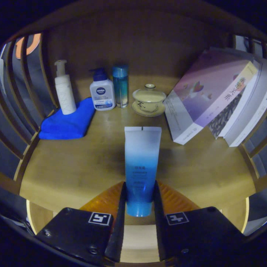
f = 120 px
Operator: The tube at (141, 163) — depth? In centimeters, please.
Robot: I'd estimate 11.5 cm.
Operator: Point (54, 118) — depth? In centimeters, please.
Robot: I'd estimate 26.8 cm.
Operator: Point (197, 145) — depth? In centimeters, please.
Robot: I'd estimate 22.6 cm.
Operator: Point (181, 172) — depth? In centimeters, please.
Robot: I'd estimate 18.5 cm.
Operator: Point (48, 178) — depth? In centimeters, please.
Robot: I'd estimate 16.9 cm.
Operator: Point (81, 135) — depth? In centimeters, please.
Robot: I'd estimate 24.4 cm.
